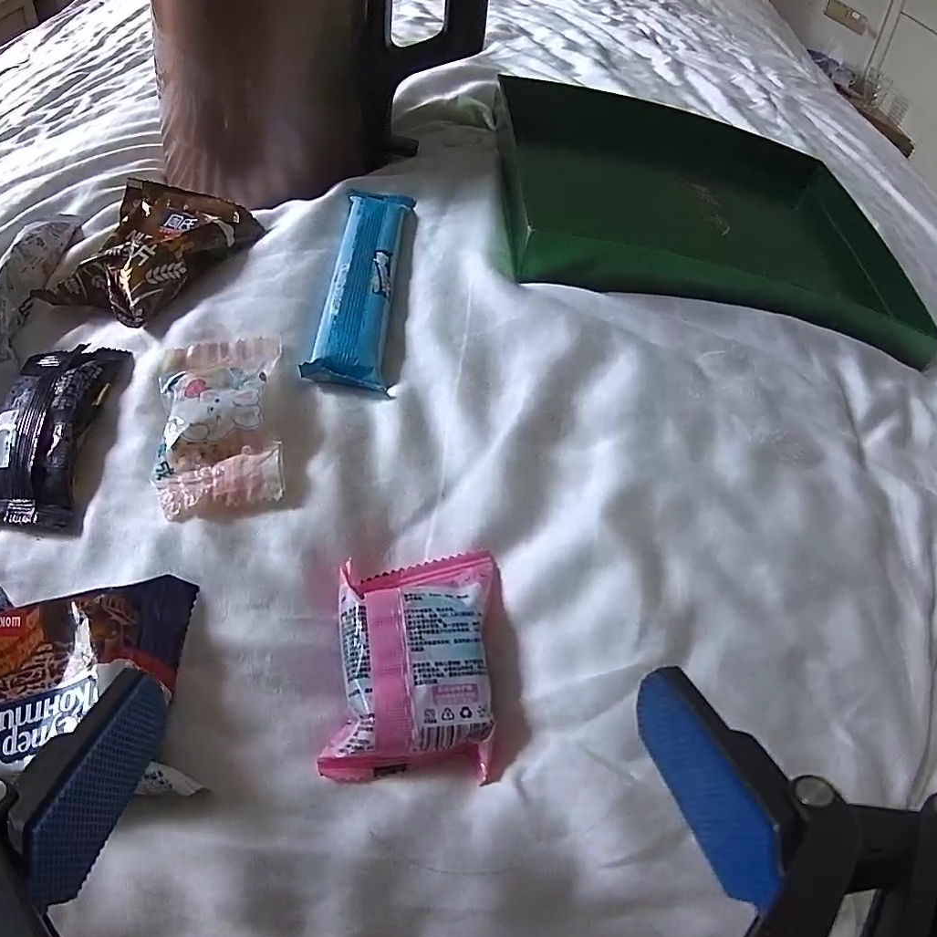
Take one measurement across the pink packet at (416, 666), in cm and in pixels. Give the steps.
Actual size ≈ 4.2 cm
Edge pixels: (344, 665), (486, 667)
Apparent size = √((486 - 344)² + (667 - 665)²) = 142 px
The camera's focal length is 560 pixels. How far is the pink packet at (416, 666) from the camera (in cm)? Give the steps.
Distance = focal length · actual size / apparent size = 560 · 4.2 / 142 = 16.6 cm
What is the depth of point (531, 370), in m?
0.22
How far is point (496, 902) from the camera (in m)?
0.13
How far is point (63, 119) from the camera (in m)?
0.36
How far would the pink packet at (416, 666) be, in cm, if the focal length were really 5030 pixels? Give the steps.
Distance = focal length · actual size / apparent size = 5030 · 4.2 / 142 = 148.8 cm
